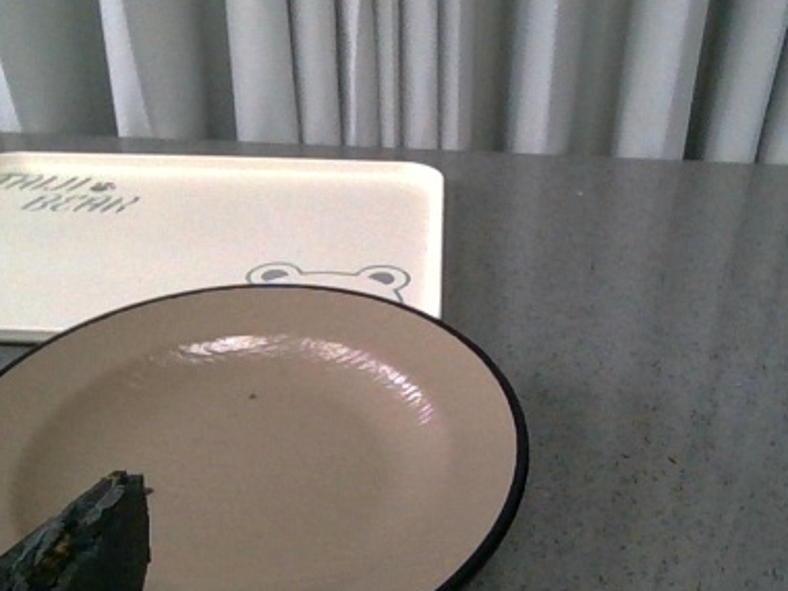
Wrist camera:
Question: Give the along-axis distance from the fingertip plane to the plate located at column 328, row 446. [cm] Leave out the unit.
Answer: 19.0

Question: Which way is the plate located at column 328, row 446 from the gripper, left or right?
Answer: left

